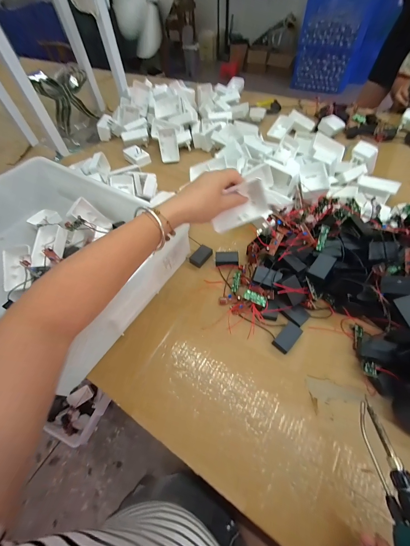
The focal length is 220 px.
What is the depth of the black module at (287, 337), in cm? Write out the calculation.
Opposite edges: (297, 325), (277, 349)
Actual size ≈ 5.1 cm
Size in pixels = √((297 - 277)² + (349 - 325)²) = 31 px
Distance = focal length · actual size / size in pixels = 220 · 5.1 / 31 = 36.2 cm
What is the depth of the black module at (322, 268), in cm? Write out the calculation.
Opposite edges: (328, 254), (313, 278)
Actual size ≈ 4.8 cm
Size in pixels = √((328 - 313)² + (278 - 254)²) = 28 px
Distance = focal length · actual size / size in pixels = 220 · 4.8 / 28 = 37.7 cm
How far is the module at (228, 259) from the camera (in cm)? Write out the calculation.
Opposite edges: (215, 259), (238, 258)
Actual size ≈ 5.0 cm
Size in pixels = √((238 - 215)² + (259 - 258)²) = 23 px
Distance = focal length · actual size / size in pixels = 220 · 5.0 / 23 = 47.8 cm
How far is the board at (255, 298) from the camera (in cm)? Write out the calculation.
Opposite edges: (244, 292), (266, 303)
Actual size ≈ 4.4 cm
Size in pixels = √((266 - 244)² + (303 - 292)²) = 25 px
Distance = focal length · actual size / size in pixels = 220 · 4.4 / 25 = 38.7 cm
